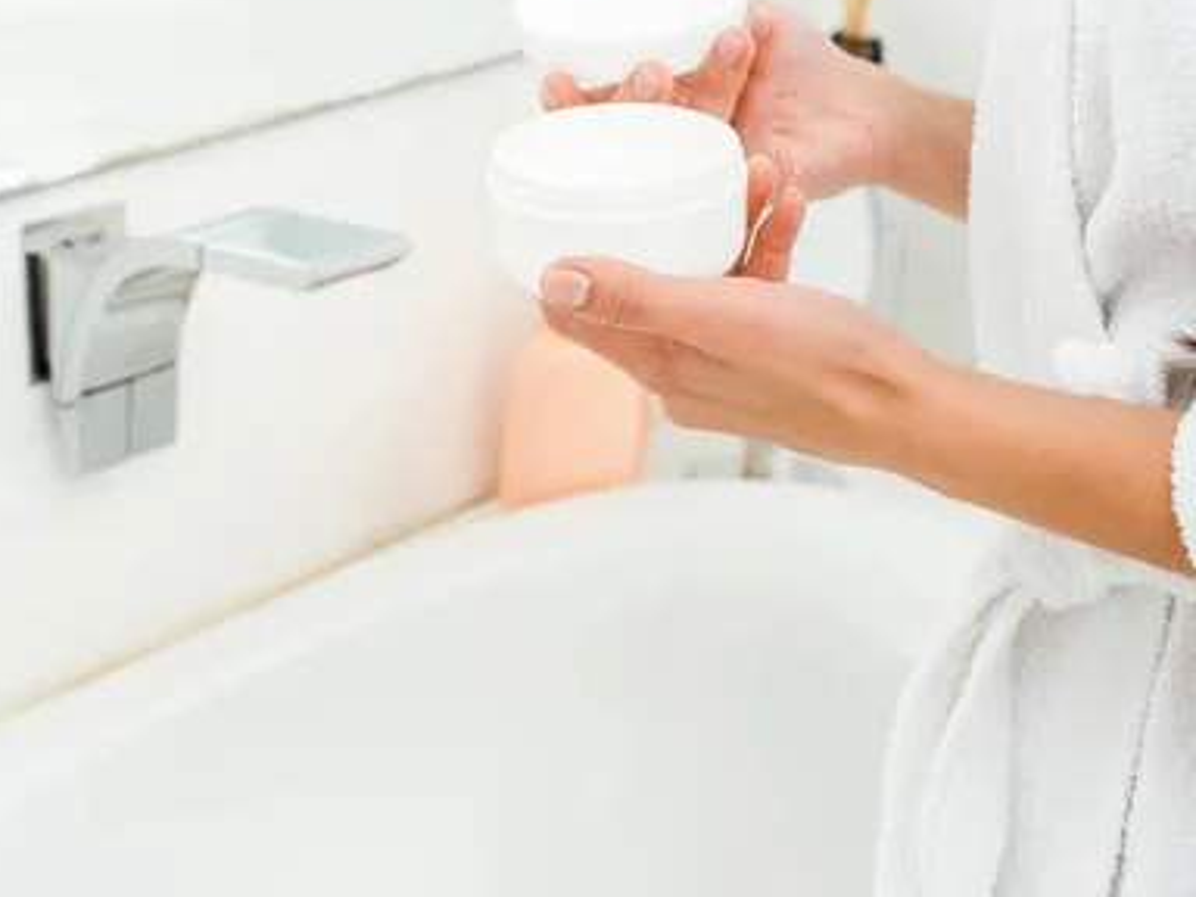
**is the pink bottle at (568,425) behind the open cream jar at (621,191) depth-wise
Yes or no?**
Yes.

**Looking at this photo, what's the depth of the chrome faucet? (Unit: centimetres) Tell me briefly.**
148 cm or so.

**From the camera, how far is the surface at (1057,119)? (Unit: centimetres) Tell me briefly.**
121 cm, roughly.

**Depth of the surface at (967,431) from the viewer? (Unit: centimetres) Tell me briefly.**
Looks like 115 cm.

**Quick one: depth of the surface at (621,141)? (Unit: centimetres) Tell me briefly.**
122 cm.

